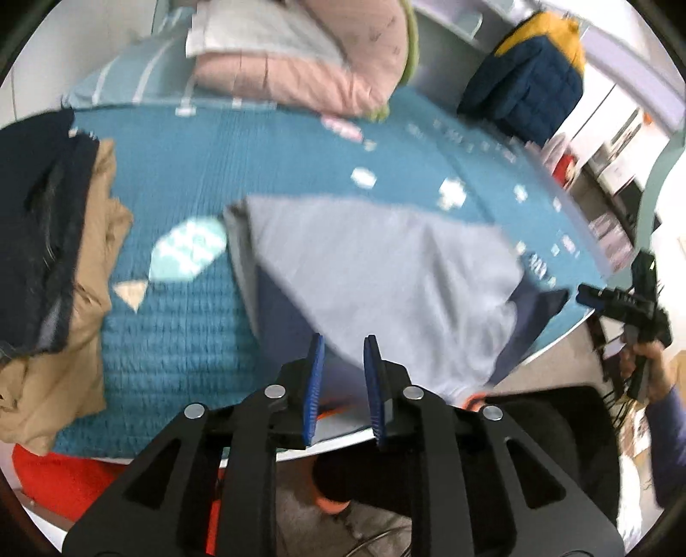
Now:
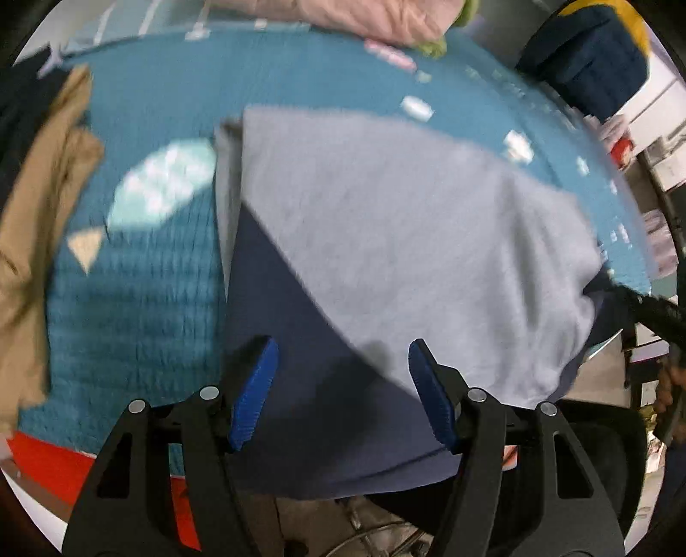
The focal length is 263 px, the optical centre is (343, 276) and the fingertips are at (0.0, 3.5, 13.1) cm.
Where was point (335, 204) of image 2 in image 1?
[313, 261]
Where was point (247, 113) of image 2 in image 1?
[250, 201]
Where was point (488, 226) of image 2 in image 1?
[415, 266]
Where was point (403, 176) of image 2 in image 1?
[353, 237]
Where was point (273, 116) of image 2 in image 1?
[269, 203]
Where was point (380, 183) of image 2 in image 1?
[339, 244]
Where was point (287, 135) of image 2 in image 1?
[280, 215]
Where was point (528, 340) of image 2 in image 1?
[453, 338]
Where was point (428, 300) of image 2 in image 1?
[376, 316]
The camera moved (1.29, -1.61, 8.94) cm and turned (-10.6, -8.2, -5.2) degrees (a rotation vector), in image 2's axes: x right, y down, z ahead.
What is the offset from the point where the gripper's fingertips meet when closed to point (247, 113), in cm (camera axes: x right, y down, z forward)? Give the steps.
Match in image 1: (250, 201)
Lens distortion: too large to triangulate
Estimated depth ~ 15.9 cm
Right of the camera ~ -7.2 cm
Down from the camera ~ -12.1 cm
Offset = (right, down, depth) - fingertips = (-7.2, -12.1, 15.9) - (0.0, 3.5, 13.1) = (-7.2, -15.6, 2.8) cm
Between the fingers? no
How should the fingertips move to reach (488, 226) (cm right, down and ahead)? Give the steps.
Match in image 1: (415, 266)
Lens distortion: too large to triangulate
Estimated depth ~ 19.0 cm
Right of the camera ~ 12.0 cm
Down from the camera ~ -4.1 cm
Offset = (right, down, depth) - fingertips = (12.0, -4.1, 19.0) - (0.0, 3.5, 13.1) = (12.0, -7.6, 5.9) cm
Between the fingers? no
